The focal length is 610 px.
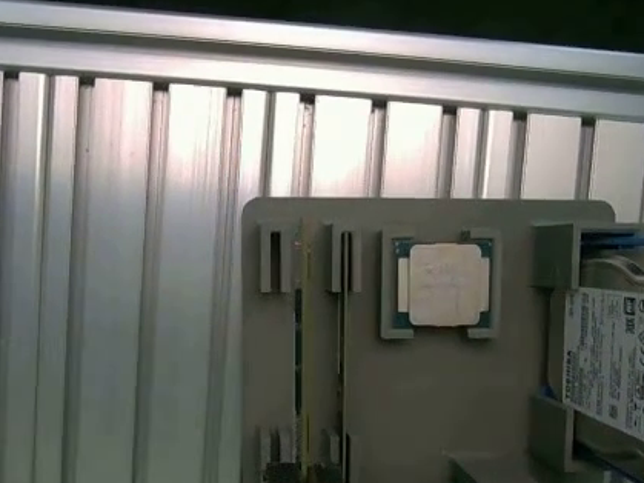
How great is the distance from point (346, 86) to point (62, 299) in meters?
0.194

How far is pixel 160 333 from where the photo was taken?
32.4 centimetres

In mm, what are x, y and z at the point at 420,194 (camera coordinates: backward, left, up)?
(-345, -54, 25)

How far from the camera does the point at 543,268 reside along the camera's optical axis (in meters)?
0.336

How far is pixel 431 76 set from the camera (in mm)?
350

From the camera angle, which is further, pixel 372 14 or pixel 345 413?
pixel 372 14

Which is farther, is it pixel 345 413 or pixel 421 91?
pixel 421 91

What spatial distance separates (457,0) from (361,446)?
109.6 centimetres

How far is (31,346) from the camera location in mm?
314

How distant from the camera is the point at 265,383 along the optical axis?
32.3 cm

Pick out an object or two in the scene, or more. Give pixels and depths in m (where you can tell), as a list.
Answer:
- holder (454, 425): 0.337 m
- ram (305, 366)

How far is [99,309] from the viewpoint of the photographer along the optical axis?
32.0cm

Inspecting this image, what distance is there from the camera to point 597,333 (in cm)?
29.4

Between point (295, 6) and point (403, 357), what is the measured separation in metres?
0.987

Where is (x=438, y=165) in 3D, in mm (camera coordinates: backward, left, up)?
(-350, -64, 42)

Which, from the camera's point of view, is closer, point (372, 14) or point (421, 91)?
point (421, 91)

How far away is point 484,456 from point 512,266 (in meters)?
0.107

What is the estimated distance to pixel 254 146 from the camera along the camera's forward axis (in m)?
0.335
